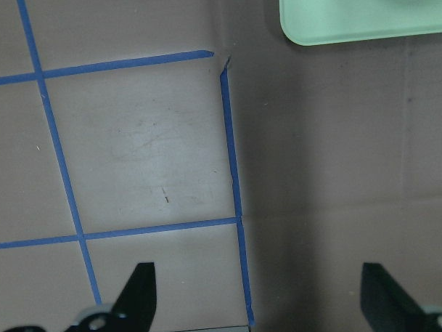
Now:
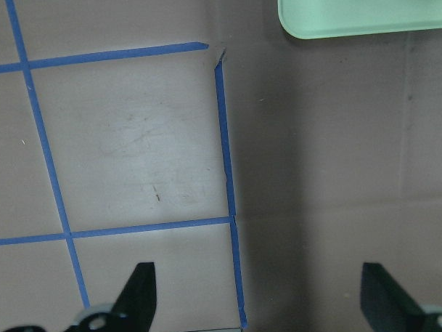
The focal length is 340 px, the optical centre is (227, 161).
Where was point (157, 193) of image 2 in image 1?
[166, 195]
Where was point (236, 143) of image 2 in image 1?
[241, 146]
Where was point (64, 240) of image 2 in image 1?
[77, 242]
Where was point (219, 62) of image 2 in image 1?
[224, 69]
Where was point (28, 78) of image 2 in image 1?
[42, 87]
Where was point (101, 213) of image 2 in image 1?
[113, 216]
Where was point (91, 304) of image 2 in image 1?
[103, 304]
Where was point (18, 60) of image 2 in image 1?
[33, 70]
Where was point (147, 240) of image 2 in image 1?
[157, 240]
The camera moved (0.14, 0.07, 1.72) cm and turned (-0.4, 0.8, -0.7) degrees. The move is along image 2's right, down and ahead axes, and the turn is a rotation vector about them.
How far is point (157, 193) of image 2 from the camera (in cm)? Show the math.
Same point in image 1: (166, 195)
Lens distortion: small
With the camera's turn undone = (166, 195) rotated by (0.4, -0.8, 0.7) degrees = (161, 192)
Parallax in x = 161 - 157 = 4 px, too small to triangulate
Depth by eye ≈ 48.4 cm
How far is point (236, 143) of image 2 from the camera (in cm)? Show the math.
Same point in image 1: (241, 146)
Lens distortion: small
With the camera's turn undone = (241, 146) rotated by (0.4, -0.8, 0.7) degrees = (236, 144)
Parallax in y = 144 - 143 = 1 px, too small to triangulate
Depth by eye ≈ 46.4 cm
